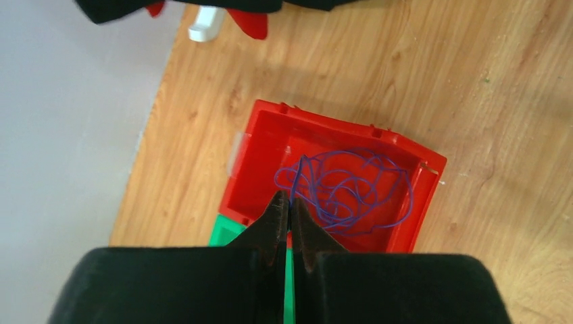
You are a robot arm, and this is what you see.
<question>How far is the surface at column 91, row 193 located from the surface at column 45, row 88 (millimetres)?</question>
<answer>157mm</answer>
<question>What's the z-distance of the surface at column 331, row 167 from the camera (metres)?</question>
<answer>0.327m</answer>
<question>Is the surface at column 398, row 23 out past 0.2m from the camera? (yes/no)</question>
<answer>yes</answer>
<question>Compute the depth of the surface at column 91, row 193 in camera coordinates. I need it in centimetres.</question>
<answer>42.1cm</answer>
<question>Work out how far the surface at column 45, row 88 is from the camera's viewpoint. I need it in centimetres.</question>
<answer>33.3cm</answer>
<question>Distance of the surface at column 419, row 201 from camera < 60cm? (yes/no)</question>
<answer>yes</answer>
